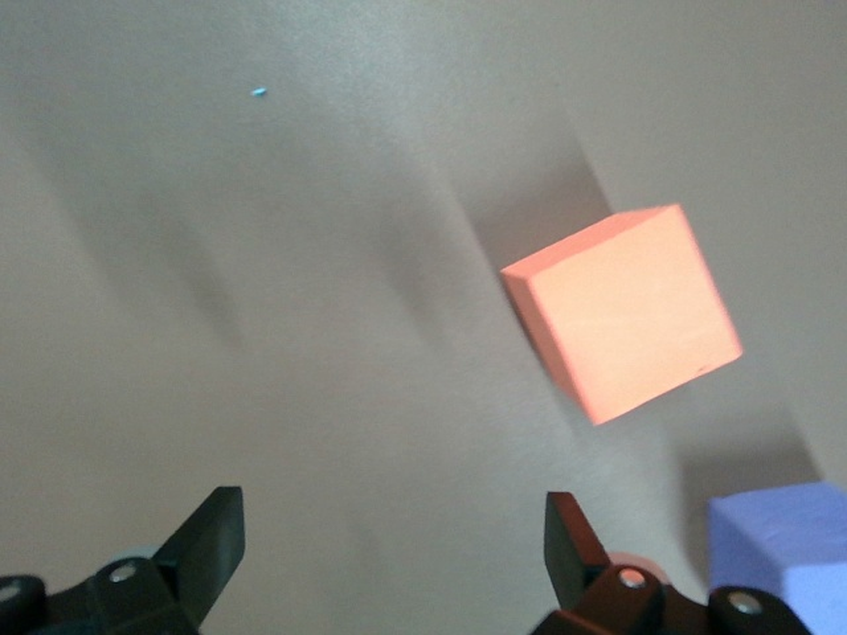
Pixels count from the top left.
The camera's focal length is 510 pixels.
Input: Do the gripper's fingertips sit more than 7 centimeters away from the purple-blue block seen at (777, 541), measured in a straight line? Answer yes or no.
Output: yes
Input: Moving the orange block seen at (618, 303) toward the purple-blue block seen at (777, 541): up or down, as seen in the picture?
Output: down
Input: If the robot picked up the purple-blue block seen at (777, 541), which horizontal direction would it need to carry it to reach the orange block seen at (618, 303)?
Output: left
